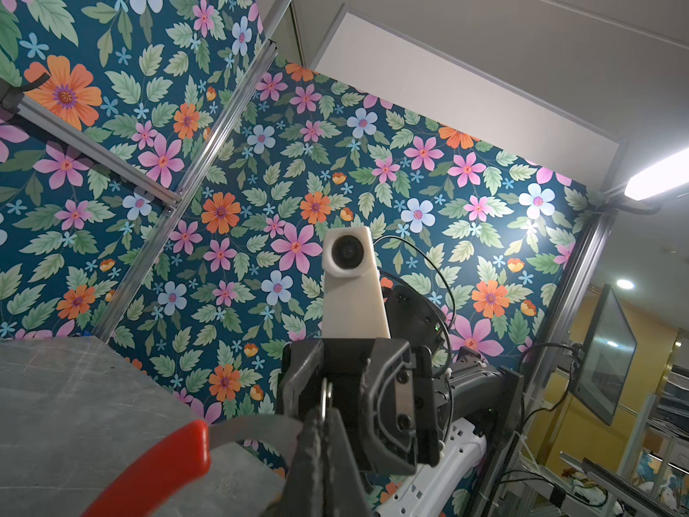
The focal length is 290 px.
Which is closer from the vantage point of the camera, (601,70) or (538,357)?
(538,357)

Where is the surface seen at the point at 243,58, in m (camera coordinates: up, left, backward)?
(0.539, 0.296, -0.821)

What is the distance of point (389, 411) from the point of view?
0.165 metres

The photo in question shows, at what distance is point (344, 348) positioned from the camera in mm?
192

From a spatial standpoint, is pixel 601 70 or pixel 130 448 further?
pixel 601 70

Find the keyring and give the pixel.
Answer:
(250, 430)

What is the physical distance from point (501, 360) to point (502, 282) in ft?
0.577

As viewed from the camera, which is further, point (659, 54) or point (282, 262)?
point (659, 54)

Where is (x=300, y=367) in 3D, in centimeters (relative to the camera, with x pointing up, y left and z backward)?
(-5.5, 2.4, -15.3)

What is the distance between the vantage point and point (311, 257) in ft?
2.565

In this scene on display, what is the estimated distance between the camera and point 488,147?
80.3 centimetres

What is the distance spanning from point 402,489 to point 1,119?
804 mm

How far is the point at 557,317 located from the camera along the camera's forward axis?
0.703 m

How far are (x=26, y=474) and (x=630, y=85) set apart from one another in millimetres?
2327

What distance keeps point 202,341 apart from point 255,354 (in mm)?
150

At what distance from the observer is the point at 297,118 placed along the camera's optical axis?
0.855m

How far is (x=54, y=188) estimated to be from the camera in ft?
1.710

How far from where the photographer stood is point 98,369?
0.597 metres
